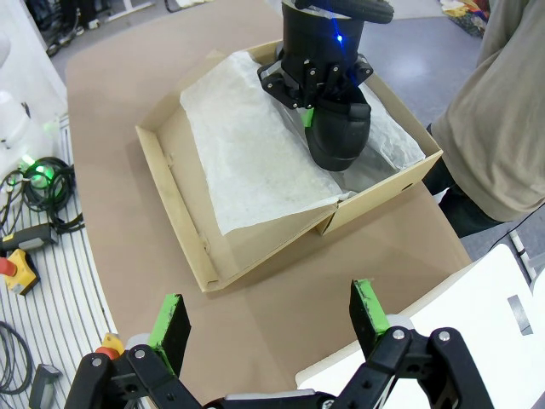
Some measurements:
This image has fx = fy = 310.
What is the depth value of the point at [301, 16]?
Roughly 0.217 meters from the viewpoint.
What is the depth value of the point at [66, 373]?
Roughly 0.836 meters from the viewpoint.
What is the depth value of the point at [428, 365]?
Roughly 0.086 meters from the viewpoint.
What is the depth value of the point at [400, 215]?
Roughly 0.585 meters from the viewpoint.
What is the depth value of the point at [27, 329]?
Roughly 0.910 meters from the viewpoint.
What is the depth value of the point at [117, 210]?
Roughly 0.702 meters from the viewpoint.
